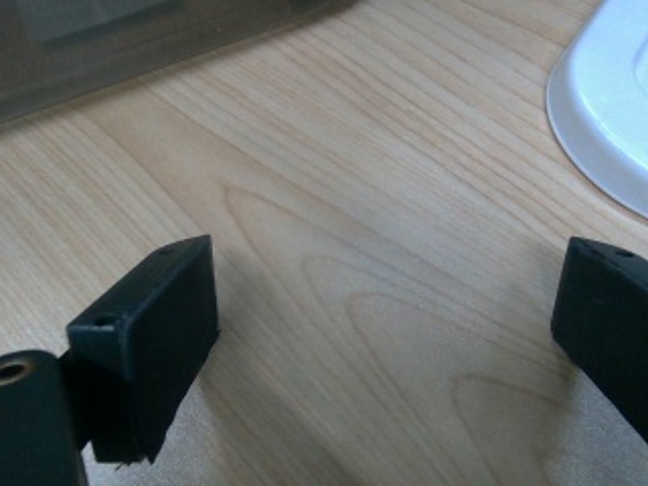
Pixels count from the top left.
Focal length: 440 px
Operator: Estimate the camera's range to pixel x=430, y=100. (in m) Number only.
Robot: 0.134
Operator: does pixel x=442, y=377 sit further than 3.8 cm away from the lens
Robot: Yes
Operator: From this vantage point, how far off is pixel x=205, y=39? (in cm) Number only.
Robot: 15.0
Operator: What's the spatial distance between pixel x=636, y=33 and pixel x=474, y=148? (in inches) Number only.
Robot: 2.5
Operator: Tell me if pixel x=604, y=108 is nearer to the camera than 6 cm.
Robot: No
